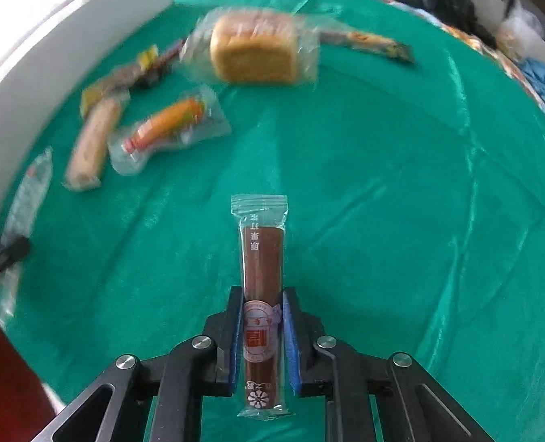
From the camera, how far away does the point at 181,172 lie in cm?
15.6

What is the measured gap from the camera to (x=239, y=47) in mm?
159

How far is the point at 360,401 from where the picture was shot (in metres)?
0.049

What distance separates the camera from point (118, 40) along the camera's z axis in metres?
0.225

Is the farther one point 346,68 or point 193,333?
point 346,68

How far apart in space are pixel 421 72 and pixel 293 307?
28.2 centimetres

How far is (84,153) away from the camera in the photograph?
14.6cm

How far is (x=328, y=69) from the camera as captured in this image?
19.6 centimetres

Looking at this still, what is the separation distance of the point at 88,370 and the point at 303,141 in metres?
0.217

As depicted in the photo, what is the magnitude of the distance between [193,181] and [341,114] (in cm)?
12.1

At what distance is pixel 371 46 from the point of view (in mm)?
208

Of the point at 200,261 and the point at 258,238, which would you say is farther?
the point at 200,261

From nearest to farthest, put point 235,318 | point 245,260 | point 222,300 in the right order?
point 235,318 → point 245,260 → point 222,300

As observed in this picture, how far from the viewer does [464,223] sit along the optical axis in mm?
149

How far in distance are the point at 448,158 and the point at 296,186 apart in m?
0.138

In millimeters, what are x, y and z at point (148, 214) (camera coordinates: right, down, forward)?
(-79, -5, 147)

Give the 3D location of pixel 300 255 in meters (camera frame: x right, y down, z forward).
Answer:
(0.016, 0.019, 0.140)

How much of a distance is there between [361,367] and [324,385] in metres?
0.012

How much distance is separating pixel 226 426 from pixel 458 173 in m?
0.246

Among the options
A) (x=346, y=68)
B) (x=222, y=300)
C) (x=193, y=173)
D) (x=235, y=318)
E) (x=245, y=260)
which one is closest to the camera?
(x=235, y=318)

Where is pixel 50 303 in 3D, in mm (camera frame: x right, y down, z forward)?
(-163, 60, 123)

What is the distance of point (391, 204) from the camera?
15.2cm

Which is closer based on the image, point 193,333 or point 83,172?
point 193,333
